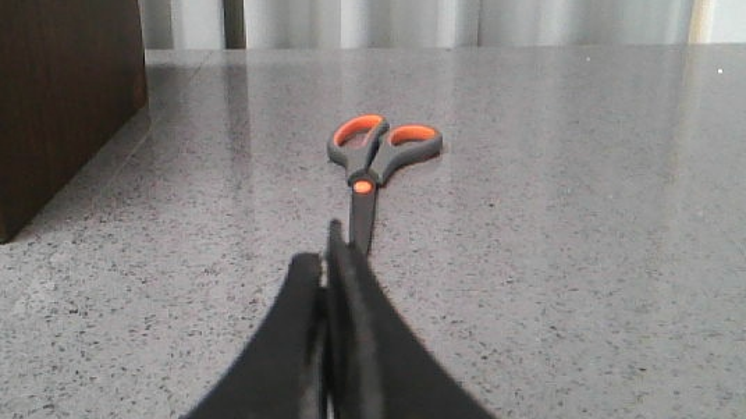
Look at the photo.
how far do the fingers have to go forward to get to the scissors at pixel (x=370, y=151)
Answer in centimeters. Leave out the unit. 32.8
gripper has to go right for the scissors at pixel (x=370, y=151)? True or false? True
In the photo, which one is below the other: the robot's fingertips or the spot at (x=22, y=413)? The spot at (x=22, y=413)
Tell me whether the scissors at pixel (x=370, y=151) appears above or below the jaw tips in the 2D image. Above
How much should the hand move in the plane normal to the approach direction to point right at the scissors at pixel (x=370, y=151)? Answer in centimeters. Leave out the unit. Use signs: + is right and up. (3.0, -11.5)
